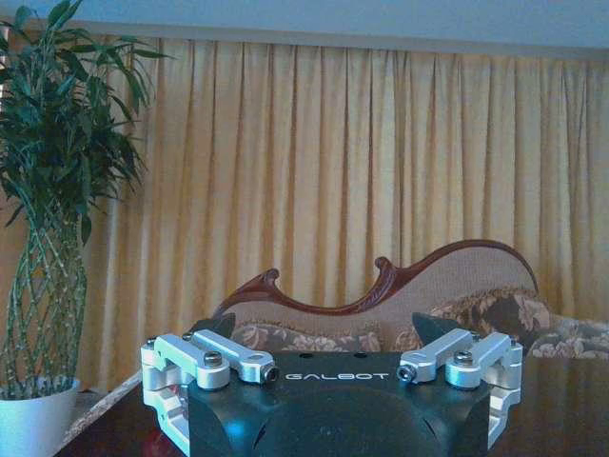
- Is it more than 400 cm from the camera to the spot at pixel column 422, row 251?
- no
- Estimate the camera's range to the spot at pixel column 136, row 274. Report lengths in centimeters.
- 236 cm
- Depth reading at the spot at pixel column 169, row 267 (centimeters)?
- 239 cm
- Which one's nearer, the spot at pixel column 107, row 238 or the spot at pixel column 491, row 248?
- the spot at pixel column 491, row 248
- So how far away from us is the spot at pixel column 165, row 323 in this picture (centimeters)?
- 238 cm
